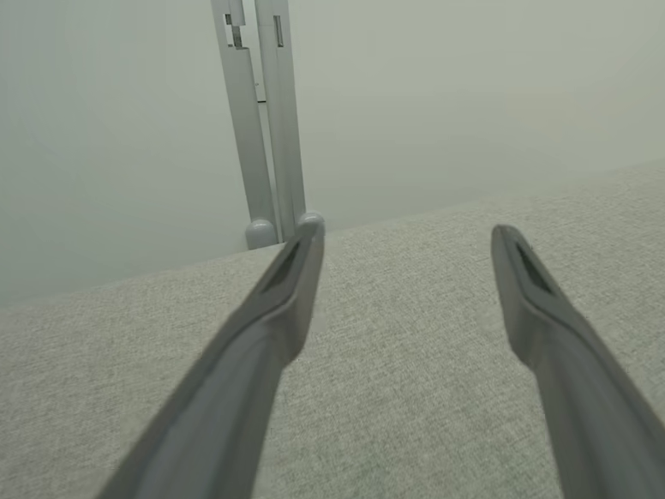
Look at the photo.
Tell me the depth offset from the spot at <460, 360> to the grey post at <257, 93>. Roughly is fine. Say it as you would aloud.
thirty-three centimetres

Which is nearer in depth, the spot at <478, 330> or the spot at <236, 202>?
the spot at <478, 330>

From this vantage point, how far off is the spot at <135, 99>? Roughly is fine. Say it as you would aloud.
forty-nine centimetres

